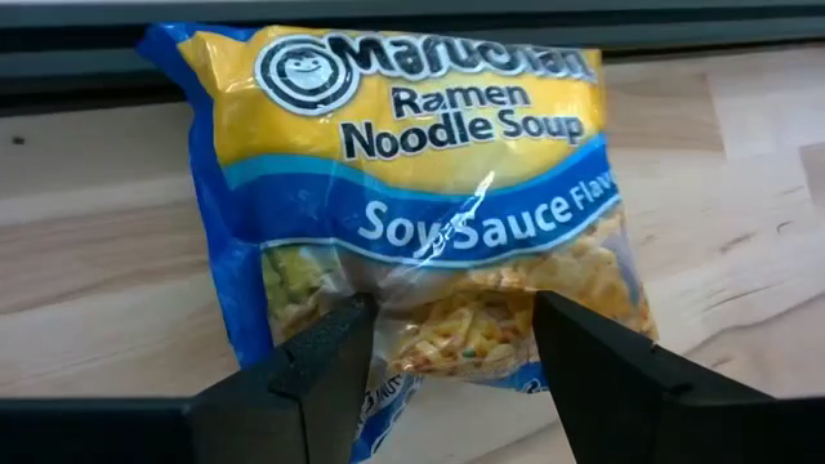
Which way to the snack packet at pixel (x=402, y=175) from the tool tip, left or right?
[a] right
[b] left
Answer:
b
